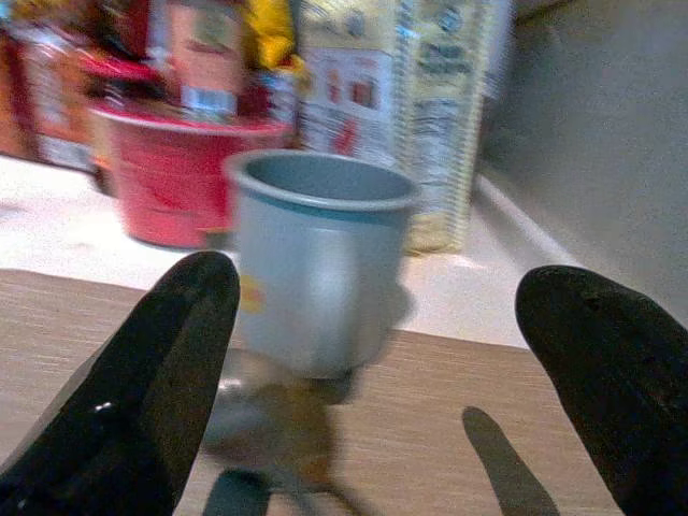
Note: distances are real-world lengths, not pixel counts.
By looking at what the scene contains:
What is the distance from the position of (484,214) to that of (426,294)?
17.9 cm

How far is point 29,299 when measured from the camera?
207 mm

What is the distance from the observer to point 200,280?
3.28 inches

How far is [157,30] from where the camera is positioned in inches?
14.59

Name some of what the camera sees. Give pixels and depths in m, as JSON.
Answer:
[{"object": "mug", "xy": [316, 259], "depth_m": 0.149}]

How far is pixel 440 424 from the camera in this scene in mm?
166

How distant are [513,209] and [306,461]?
0.977 ft

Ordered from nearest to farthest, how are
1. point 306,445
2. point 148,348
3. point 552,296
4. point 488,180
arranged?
point 148,348 < point 552,296 < point 306,445 < point 488,180

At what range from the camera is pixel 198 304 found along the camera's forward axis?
0.078 metres

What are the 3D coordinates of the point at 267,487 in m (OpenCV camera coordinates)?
(-0.024, 0.071, 0.131)

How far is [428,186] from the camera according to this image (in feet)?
1.029

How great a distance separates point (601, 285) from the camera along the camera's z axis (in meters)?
0.081

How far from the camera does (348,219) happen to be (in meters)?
0.152

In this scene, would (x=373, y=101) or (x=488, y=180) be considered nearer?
(x=373, y=101)

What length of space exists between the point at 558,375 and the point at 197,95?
0.926 feet

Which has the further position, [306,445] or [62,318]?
[62,318]

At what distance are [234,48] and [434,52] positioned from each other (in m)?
0.131

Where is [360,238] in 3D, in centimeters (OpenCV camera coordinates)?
(0.6, -0.5, 15.4)
